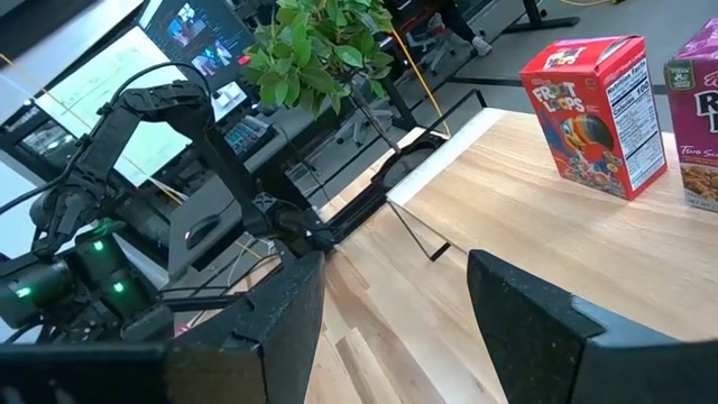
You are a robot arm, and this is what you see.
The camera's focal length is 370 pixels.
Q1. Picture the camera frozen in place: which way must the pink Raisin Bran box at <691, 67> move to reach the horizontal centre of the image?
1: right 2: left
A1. 2

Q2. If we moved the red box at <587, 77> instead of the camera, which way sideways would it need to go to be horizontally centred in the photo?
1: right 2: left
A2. 2

